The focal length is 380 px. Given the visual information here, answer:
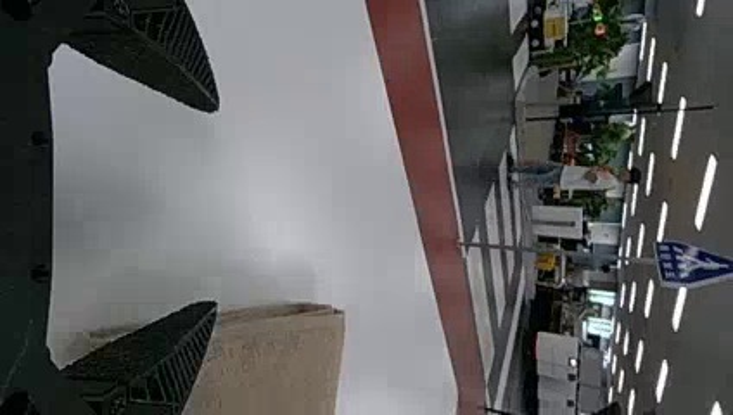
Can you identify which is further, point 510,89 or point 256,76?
point 510,89

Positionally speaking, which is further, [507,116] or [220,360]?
[507,116]

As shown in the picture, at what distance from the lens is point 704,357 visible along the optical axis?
5.202 meters

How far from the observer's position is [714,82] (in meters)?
5.360

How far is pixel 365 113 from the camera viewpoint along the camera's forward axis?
432 mm

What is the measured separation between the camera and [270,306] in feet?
1.014

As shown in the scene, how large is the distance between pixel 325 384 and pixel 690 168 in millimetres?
7880

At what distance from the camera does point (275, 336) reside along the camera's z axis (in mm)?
290

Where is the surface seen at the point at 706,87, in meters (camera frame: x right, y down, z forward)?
(5.194, -1.819, 5.678)

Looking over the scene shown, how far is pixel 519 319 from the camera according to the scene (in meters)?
6.857

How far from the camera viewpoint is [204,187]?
25.2 cm

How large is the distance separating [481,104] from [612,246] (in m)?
8.376

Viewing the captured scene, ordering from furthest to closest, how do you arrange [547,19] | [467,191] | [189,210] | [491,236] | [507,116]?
[547,19] → [507,116] → [491,236] → [467,191] → [189,210]

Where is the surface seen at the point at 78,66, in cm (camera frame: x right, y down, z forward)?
(-14.5, -7.0, 18.6)

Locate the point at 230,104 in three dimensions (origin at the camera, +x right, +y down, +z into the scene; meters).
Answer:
(-0.098, -0.073, 0.268)

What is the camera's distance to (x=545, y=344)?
7451 mm

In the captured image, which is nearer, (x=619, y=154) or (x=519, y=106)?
(x=519, y=106)

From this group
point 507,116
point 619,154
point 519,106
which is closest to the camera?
point 507,116

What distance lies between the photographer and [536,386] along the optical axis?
25.134ft

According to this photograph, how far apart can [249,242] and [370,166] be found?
0.647 ft

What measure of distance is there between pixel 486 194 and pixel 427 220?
1733 mm

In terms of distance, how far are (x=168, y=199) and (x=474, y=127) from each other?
3983 mm

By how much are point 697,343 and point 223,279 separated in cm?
743.7
